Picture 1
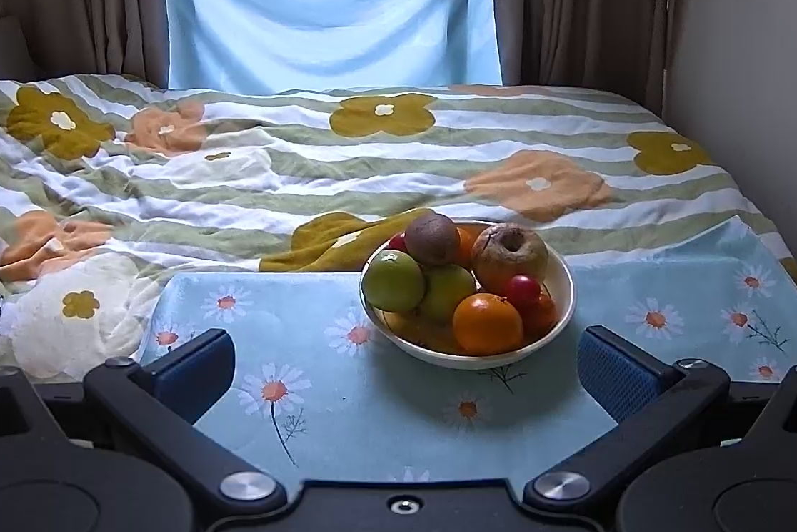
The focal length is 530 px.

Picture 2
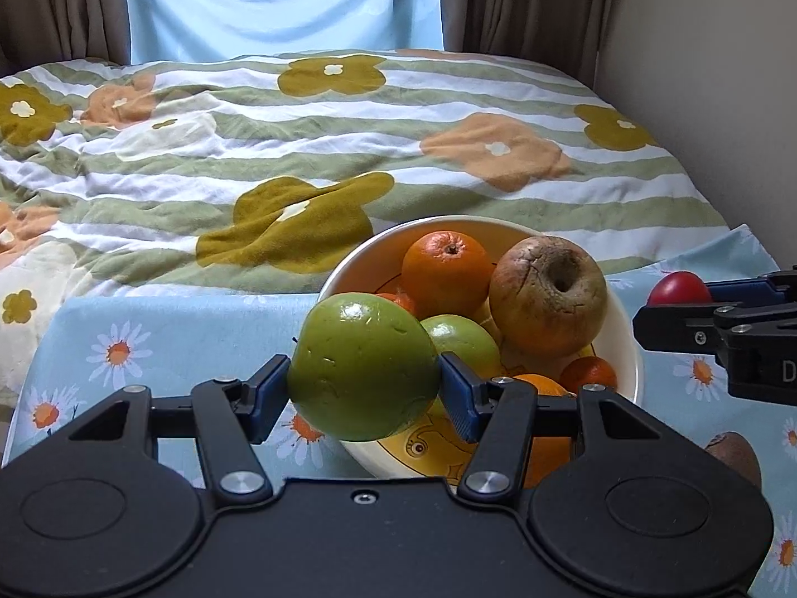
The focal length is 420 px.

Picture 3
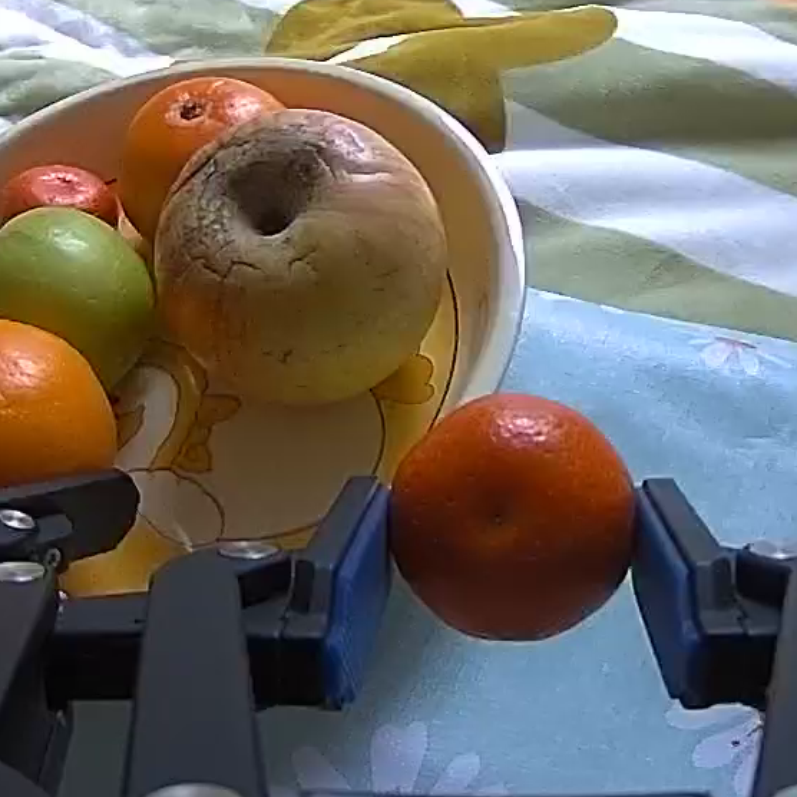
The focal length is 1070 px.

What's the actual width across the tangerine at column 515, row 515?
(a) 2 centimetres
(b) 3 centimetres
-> (b) 3 centimetres
